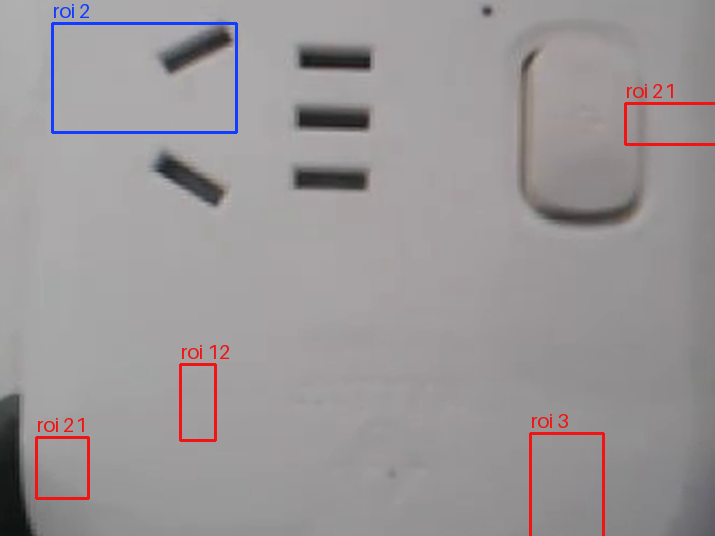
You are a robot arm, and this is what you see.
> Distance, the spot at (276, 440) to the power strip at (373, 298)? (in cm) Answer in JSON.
{"result_cm": 1.6}
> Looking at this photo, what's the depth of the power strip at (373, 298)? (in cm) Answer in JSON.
{"result_cm": 10.2}
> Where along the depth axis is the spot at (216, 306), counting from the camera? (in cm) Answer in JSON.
{"result_cm": 10.2}
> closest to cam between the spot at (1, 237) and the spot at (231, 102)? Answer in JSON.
{"result": "spot at (231, 102)"}
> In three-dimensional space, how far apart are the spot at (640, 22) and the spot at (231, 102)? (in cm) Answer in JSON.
{"result_cm": 4.1}
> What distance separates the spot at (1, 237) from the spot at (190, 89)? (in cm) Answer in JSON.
{"result_cm": 4.1}
